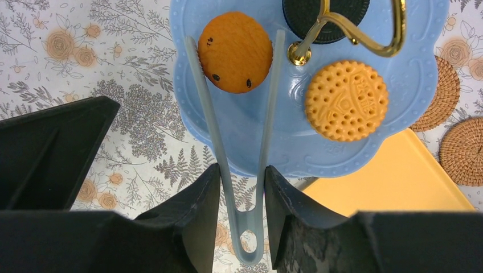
Input: The yellow tray at 403,182 vs the orange biscuit at 347,95, which is nearer the lens?
Output: The orange biscuit is nearer.
Input: Looking at the orange biscuit at 347,95, how wide is it? No need to be exact.
Output: Around 47 millimeters across.
Input: How far off is the yellow tray at 403,182 from the orange biscuit at 347,95? No need to be exact.
Output: approx 287 millimeters
